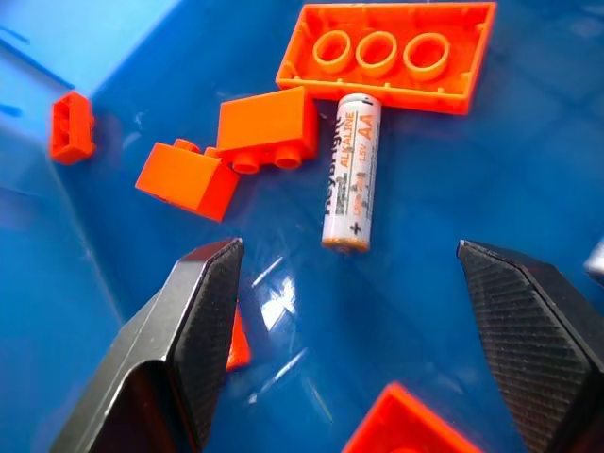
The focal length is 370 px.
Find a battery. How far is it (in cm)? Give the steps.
Pixel: (349, 207)
Edges: (344, 251), (359, 93)
Size in the image = √((359 - 344)² + (251 - 93)²) = 159 px
Real size ≈ 5.4 cm
Distance = focal length · real size / size in the image = 370 · 5.4 / 159 = 12.6 cm
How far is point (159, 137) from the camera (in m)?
0.172
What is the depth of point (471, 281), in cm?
9.5
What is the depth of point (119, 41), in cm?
19.2
